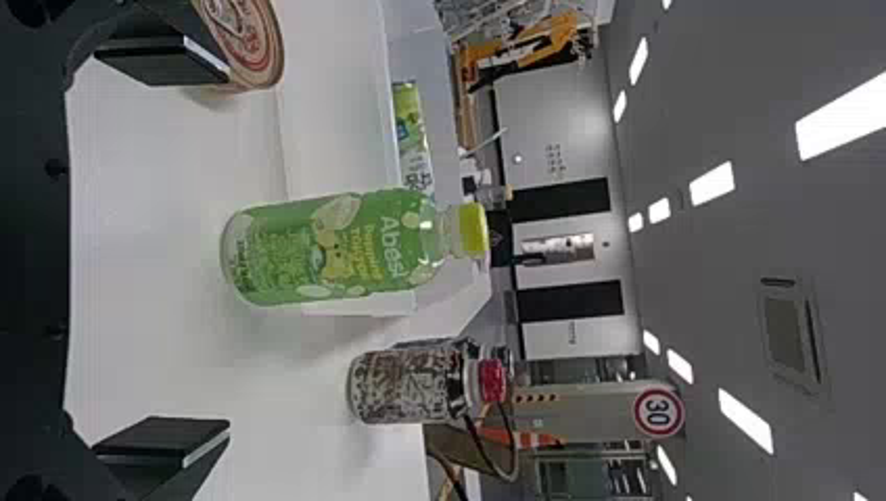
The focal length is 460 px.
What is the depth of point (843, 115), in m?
2.586
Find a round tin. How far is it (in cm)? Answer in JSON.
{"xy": [245, 38], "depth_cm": 26.5}
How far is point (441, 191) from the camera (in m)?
0.582
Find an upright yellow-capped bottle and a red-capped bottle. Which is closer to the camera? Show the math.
Upright yellow-capped bottle: at (335, 251), depth ≈ 25.6 cm
Red-capped bottle: at (406, 385), depth ≈ 38.8 cm
Compare the depths: 25.6 < 38.8
Closer: upright yellow-capped bottle
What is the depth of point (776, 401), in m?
3.885
